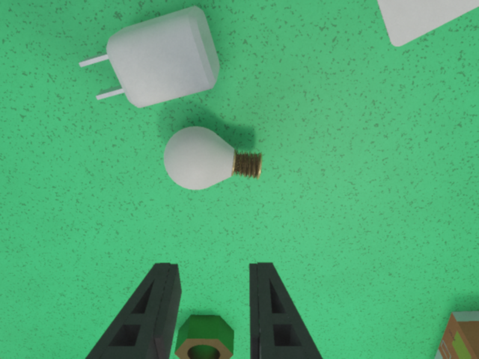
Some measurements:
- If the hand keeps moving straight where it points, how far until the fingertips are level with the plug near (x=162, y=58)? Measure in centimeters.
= 4.2
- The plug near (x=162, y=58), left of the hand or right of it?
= left
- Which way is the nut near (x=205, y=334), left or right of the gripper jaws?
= left
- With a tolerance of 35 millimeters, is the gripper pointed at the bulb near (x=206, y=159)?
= Yes.
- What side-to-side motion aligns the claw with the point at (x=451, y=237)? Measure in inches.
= right by 4.7
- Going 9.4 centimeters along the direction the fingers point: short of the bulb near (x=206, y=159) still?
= No.
